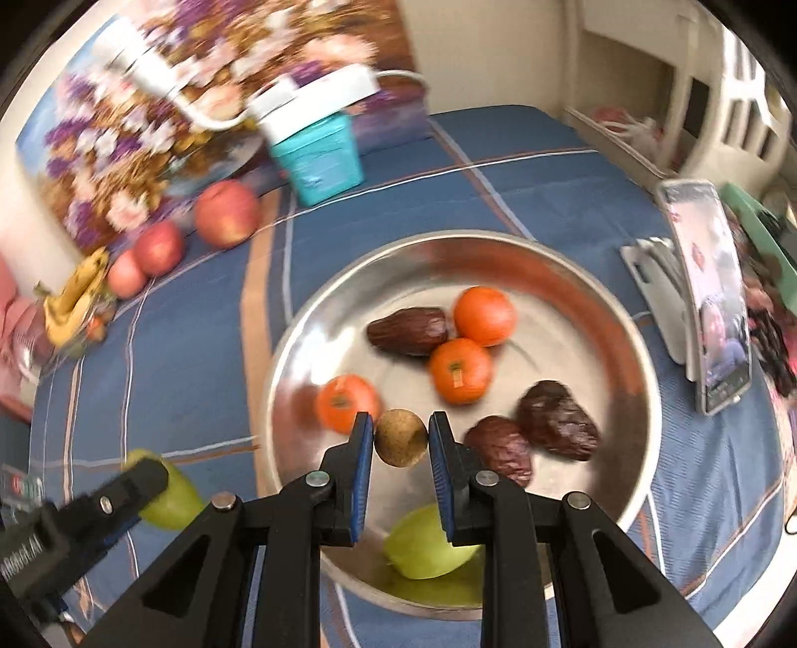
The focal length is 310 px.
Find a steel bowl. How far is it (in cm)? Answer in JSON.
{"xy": [574, 336], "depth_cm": 17.5}
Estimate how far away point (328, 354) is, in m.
0.202
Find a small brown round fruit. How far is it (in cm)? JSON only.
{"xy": [399, 437], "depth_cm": 11.4}
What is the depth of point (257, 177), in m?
0.320
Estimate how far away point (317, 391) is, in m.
0.194
